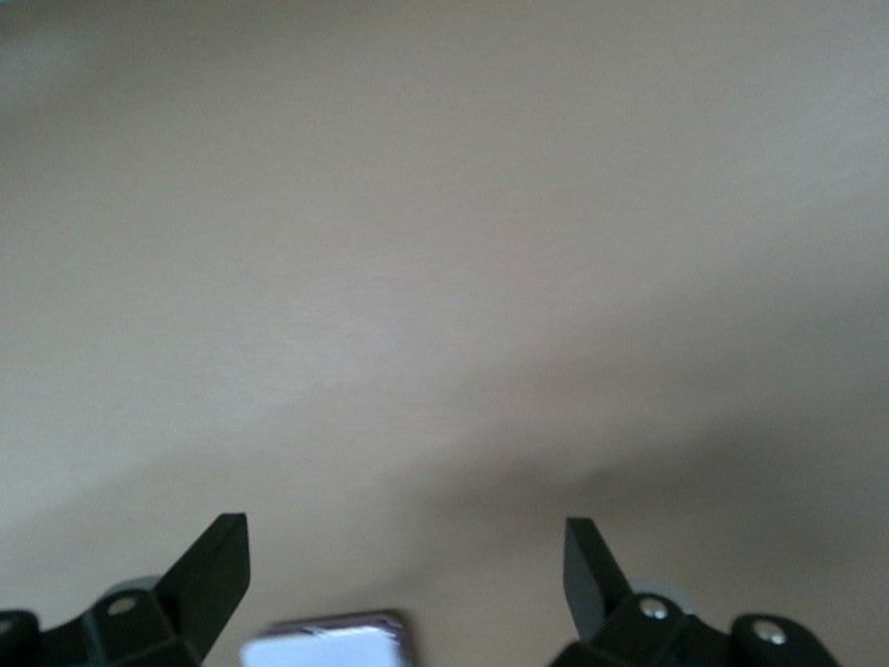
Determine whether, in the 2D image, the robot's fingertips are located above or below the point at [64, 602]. In the 2D image, the robot's fingertips are above the point at [64, 602].
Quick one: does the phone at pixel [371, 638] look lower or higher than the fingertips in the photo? In the photo, the phone at pixel [371, 638] appears lower than the fingertips.
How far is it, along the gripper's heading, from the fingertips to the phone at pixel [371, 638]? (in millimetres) 65 millimetres.
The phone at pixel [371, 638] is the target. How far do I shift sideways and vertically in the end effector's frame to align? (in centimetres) You'd move 2.3 centimetres left and 8.3 centimetres down.
